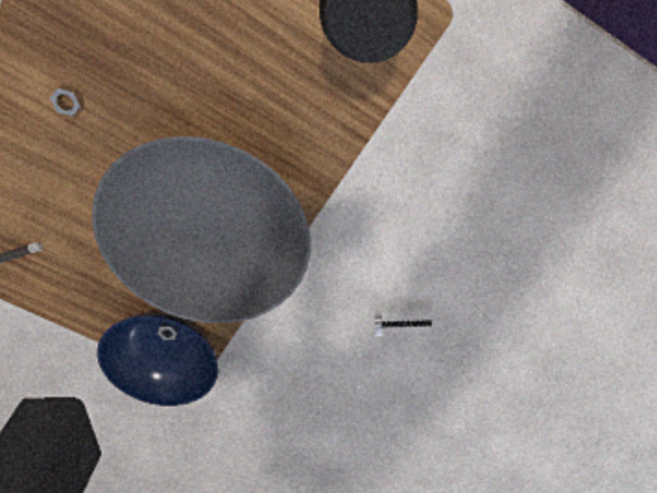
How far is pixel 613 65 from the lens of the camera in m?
0.483

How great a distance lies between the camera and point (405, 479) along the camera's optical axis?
746 mm

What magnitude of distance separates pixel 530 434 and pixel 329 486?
0.246 metres

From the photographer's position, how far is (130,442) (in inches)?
29.21

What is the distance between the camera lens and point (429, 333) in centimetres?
63.0

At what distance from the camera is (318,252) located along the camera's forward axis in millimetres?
591

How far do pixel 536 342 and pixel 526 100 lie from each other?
24.9 centimetres

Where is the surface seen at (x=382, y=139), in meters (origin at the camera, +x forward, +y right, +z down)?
(0.530, 0.046, -0.086)

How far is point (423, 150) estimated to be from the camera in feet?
1.744

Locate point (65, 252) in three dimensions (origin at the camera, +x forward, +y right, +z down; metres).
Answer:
(0.609, -0.233, 0.006)

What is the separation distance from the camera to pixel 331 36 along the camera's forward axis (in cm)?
35.8

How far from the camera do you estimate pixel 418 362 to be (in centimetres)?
65.1

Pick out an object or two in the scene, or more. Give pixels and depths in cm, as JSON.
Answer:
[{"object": "nut", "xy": [61, 104], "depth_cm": 53.1}, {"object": "bowl", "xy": [202, 229], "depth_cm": 58.1}]
